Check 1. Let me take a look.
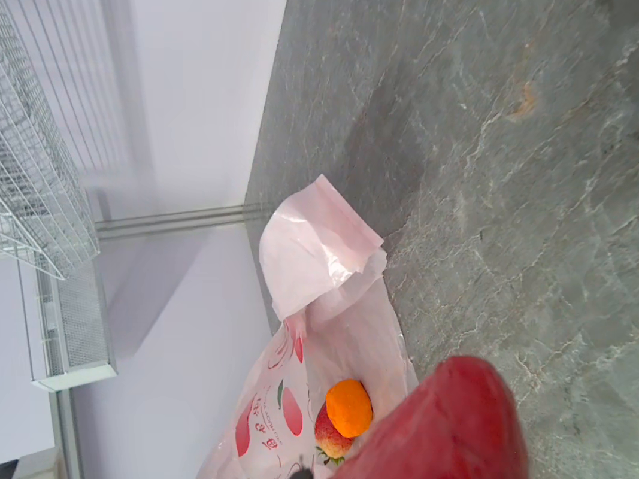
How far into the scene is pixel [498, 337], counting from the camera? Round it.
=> Approximately 24 cm
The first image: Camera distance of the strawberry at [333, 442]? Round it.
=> Approximately 45 cm
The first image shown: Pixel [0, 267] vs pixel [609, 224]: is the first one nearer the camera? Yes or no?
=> No
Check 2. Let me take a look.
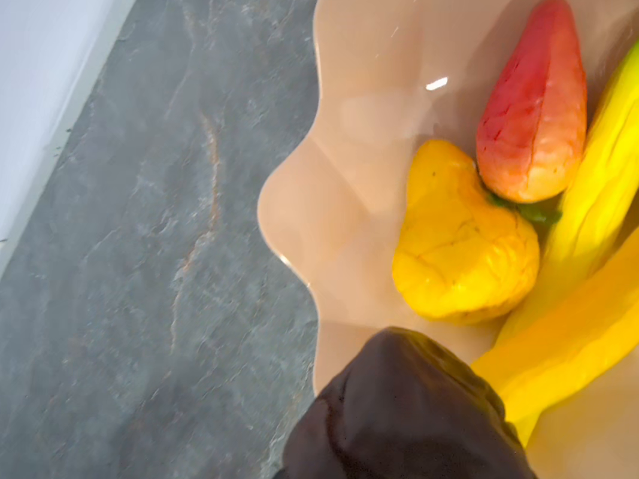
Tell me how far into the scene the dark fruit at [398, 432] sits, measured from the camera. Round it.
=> Approximately 8 cm
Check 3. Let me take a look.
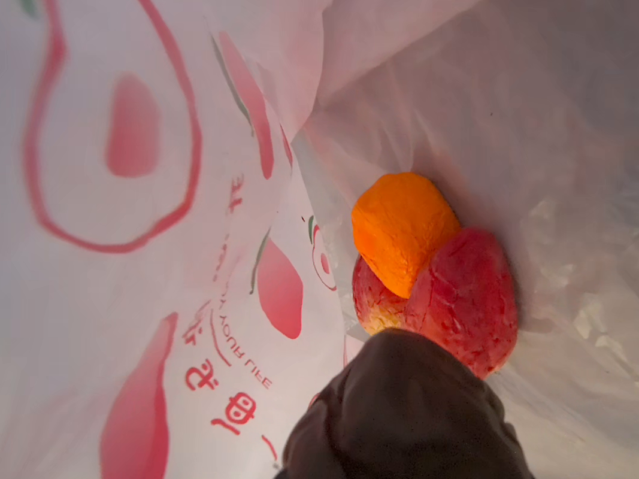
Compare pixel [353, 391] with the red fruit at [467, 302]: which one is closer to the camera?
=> Pixel [353, 391]
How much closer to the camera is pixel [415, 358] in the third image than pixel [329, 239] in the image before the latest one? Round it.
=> 13 cm
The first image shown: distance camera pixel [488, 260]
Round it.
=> Approximately 24 cm
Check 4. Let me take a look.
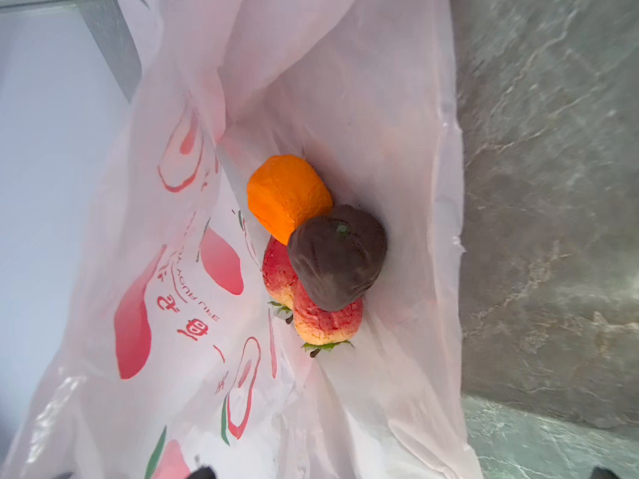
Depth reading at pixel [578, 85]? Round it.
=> Approximately 12 cm
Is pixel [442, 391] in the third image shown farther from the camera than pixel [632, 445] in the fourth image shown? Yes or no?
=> No
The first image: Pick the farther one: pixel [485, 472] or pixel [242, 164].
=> Pixel [242, 164]
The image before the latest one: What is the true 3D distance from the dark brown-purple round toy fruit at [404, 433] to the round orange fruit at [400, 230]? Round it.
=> Approximately 11 cm
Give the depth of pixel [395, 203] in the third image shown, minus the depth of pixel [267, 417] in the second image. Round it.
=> -14 cm
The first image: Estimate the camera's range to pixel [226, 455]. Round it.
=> Approximately 37 cm
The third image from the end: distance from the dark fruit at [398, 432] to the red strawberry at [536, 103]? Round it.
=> Approximately 13 cm
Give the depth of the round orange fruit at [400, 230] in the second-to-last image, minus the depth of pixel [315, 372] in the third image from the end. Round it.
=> -3 cm
